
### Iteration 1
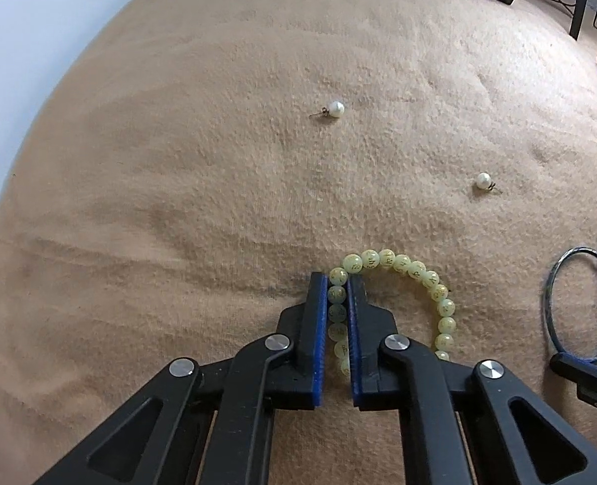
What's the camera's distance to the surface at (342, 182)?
14.2 cm.
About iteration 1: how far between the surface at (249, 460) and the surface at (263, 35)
23.7 cm.

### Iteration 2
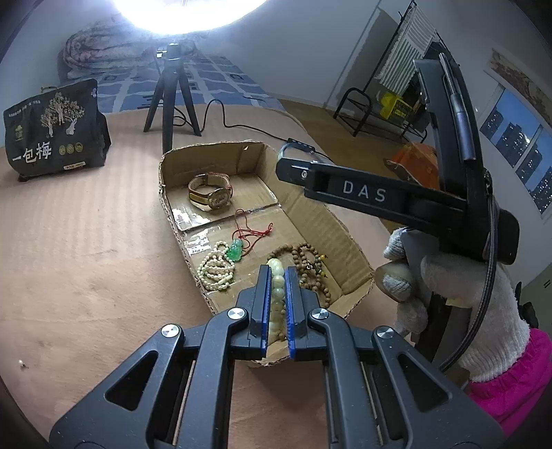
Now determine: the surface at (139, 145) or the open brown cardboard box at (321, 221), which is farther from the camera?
The surface at (139, 145).
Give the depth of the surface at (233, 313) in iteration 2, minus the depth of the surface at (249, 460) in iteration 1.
3.0 cm.

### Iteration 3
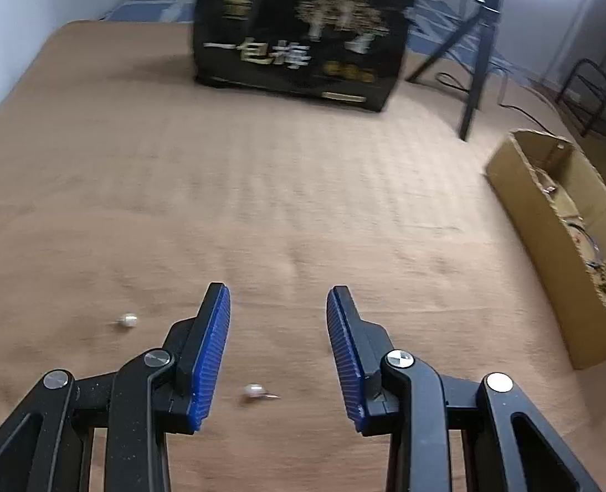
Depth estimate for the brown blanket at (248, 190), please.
27.2 cm.
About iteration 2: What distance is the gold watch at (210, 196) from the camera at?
25.3 cm.
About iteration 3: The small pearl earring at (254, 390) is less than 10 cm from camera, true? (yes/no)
No.

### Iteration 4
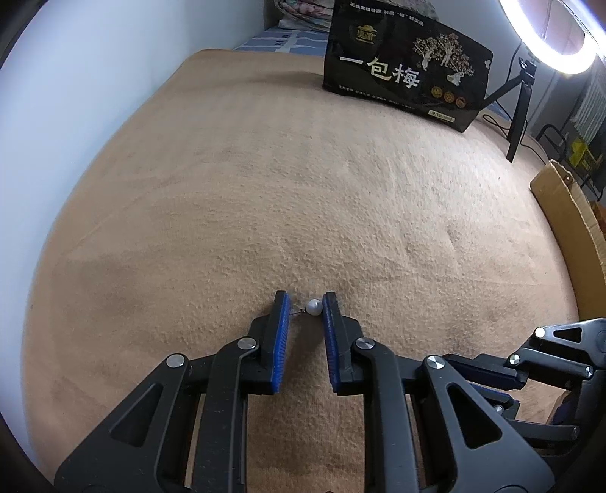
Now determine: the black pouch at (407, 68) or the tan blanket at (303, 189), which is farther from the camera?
The black pouch.

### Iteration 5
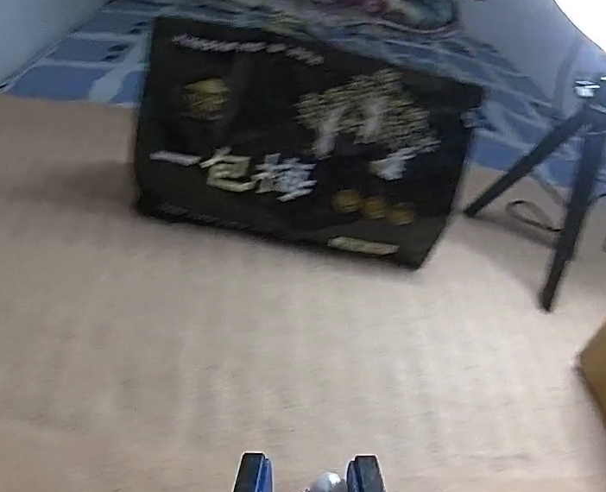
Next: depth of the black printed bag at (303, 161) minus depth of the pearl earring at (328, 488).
26.1 cm.

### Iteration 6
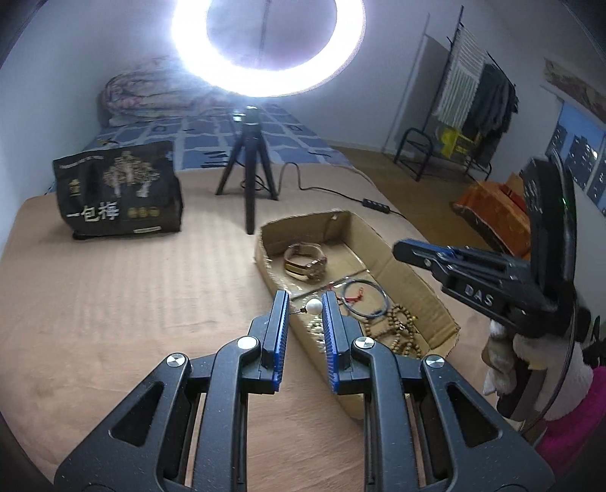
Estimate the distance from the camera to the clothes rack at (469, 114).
156.6 cm.
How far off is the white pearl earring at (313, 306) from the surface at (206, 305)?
19.6 cm.
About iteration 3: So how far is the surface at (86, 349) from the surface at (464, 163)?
40.4 cm.
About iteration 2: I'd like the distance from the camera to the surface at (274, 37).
119.0 cm.
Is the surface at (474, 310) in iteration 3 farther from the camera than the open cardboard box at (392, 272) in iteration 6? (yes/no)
No.
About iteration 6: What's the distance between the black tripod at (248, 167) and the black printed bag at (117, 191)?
21.5 cm.
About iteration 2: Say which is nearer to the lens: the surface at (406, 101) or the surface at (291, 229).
The surface at (291, 229).
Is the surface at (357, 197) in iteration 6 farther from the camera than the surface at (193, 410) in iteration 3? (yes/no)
Yes.
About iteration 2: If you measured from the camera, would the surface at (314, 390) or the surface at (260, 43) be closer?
The surface at (314, 390).
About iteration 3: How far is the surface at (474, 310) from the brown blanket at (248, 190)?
21.1 cm.
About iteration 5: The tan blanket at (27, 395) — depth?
24.2 cm.
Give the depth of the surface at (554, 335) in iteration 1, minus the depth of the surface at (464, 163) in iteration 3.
-24.8 cm.
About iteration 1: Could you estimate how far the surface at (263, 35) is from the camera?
18.6 cm.
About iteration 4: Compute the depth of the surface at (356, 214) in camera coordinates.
15.8 cm.
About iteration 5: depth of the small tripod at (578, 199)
40.2 cm.
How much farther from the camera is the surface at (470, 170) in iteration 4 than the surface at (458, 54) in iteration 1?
3.4 cm.
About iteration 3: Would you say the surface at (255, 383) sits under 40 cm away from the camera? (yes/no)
Yes.
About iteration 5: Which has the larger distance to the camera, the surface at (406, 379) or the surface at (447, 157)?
The surface at (447, 157).
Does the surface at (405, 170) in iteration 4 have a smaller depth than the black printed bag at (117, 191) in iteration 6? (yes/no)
Yes.
